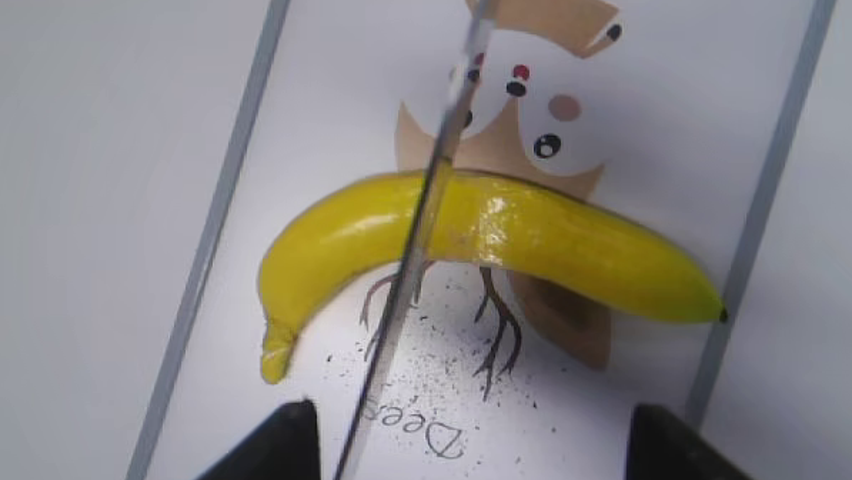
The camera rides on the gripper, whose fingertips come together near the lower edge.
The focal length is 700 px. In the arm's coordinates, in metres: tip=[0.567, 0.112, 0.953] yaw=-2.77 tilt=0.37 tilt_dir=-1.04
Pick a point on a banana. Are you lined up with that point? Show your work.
Banana: at (503, 222)
Spot straight below the gripper: (492, 351)
Error right in the picture ≈ 0.004 m
Error up in the picture ≈ 0.051 m
Picture right, in the arm's axes = (cos(yaw), sin(yaw)) = (cos(-2.77), sin(-2.77)) = (-0.932, -0.363)
Picture up, in the arm's axes = (-sin(yaw), cos(yaw)) = (0.363, -0.932)
Move = error right * picture right + error up * picture up = 0.004 * (-0.932, -0.363) + 0.051 * (0.363, -0.932) = (0.015, -0.049) m
New position = tip + move = (0.567, 0.112) + (0.015, -0.049) = (0.582, 0.063) m
Distance to move = sqrt(0.015^2 + (-0.049)^2) = 0.051 m
Lined up (within 0.02 m)? 0.051 >= 0.02, so no
